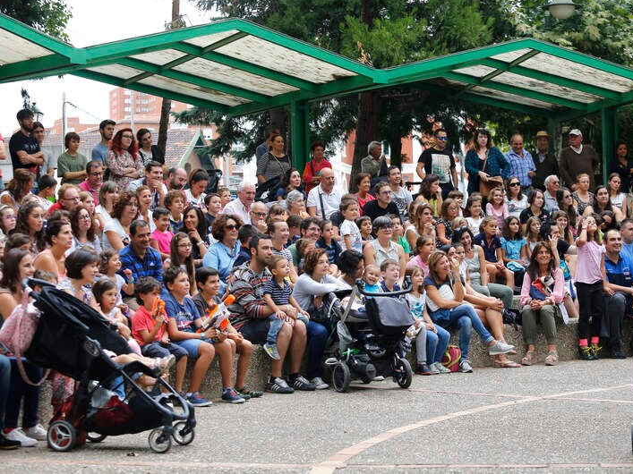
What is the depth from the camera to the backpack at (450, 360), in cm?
1348.4
